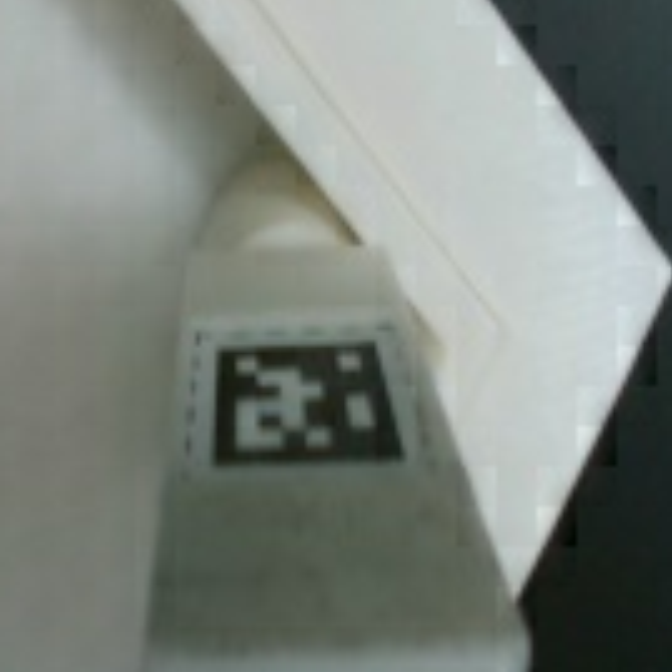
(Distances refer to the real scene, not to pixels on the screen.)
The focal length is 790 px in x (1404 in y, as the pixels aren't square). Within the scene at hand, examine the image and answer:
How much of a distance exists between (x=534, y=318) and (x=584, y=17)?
1.63 inches

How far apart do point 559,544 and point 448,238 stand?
65 mm

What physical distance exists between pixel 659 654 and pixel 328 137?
0.112m

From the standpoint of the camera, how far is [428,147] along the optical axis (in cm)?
12.5

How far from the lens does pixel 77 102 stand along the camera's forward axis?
0.138 meters

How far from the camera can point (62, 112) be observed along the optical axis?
138mm

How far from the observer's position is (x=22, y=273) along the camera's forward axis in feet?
0.467

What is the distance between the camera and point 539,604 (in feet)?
0.578

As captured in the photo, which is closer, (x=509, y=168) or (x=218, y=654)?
(x=218, y=654)

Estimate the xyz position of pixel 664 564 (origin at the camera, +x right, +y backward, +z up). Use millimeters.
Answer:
(71, -180, -28)

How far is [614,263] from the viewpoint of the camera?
0.440 ft

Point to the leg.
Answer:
[313,579]

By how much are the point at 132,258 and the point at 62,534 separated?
0.036 m

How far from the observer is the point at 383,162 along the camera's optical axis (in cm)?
12.4

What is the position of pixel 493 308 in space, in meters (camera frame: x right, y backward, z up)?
(0.025, -0.131, 0.002)

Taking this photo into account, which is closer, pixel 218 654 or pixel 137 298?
pixel 218 654

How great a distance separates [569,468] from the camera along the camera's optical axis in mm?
140

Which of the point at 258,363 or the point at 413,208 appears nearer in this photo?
the point at 258,363
